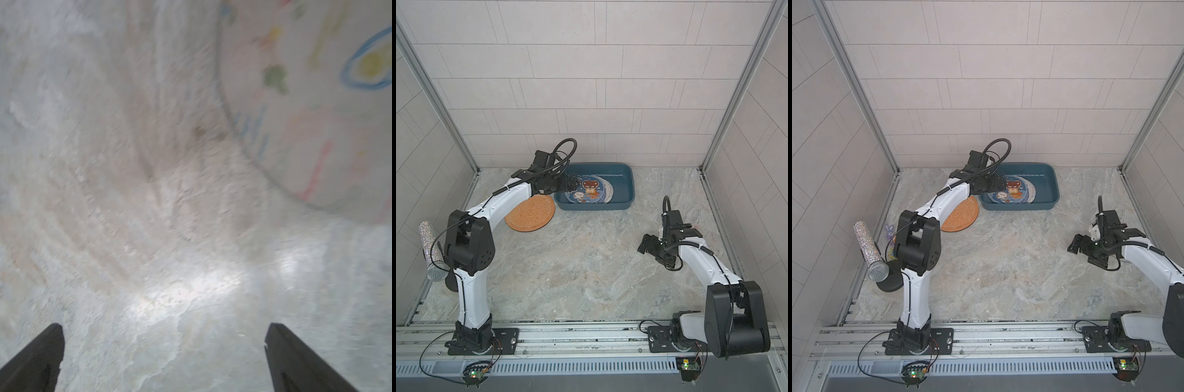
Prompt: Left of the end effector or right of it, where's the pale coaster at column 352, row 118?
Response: right

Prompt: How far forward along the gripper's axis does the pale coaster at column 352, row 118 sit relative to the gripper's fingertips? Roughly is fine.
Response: 2 inches

